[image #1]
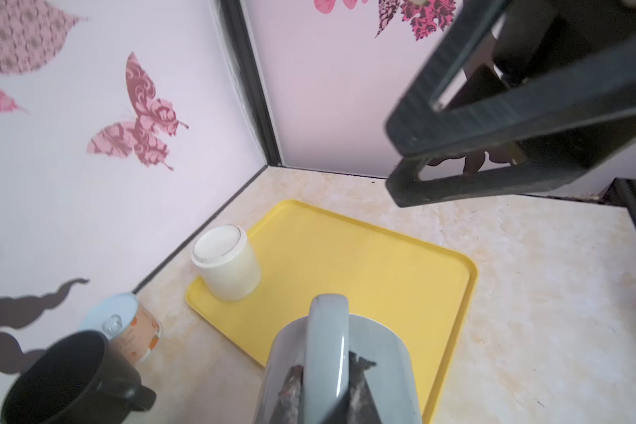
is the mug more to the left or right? left
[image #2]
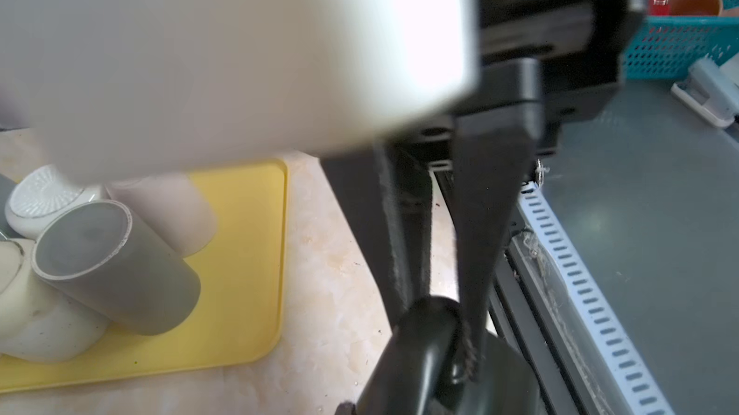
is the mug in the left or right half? left
